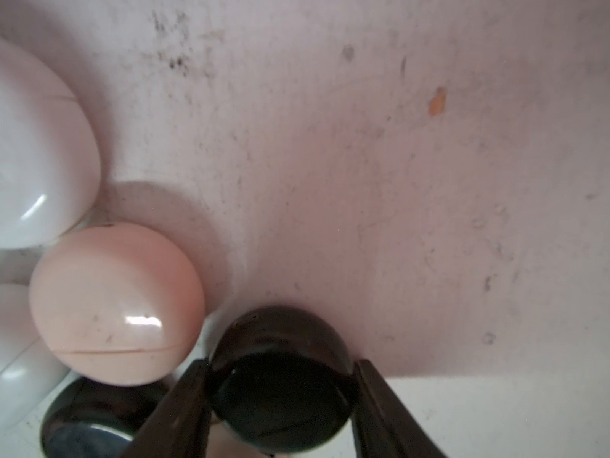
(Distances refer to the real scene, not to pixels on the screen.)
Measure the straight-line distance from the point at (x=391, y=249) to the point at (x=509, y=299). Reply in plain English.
From the point at (x=391, y=249) to the point at (x=509, y=299) it is 4.4 cm.
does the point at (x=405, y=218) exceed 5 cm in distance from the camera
yes
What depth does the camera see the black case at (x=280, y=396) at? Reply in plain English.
From the lens, the black case at (x=280, y=396) is about 7.7 cm away.
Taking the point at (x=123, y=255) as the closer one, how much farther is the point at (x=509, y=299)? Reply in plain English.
Relative to the camera, the point at (x=509, y=299) is deeper than the point at (x=123, y=255) by 2.6 cm.
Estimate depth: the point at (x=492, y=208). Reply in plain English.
The point at (x=492, y=208) has a depth from the camera of 8.0 cm.
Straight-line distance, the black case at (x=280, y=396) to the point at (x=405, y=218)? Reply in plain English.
Taking depth into account, the black case at (x=280, y=396) and the point at (x=405, y=218) are 6.3 cm apart.
